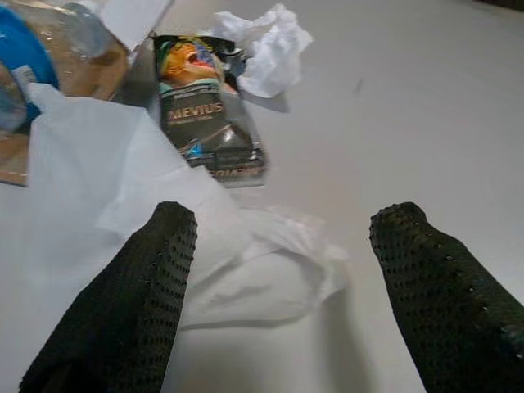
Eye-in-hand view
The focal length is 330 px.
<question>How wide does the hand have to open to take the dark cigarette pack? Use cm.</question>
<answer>4.8</answer>
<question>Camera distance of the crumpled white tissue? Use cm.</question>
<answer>23.1</answer>
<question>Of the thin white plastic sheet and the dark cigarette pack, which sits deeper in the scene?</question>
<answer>dark cigarette pack</answer>
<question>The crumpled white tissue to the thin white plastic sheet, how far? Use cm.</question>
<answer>15.4</answer>
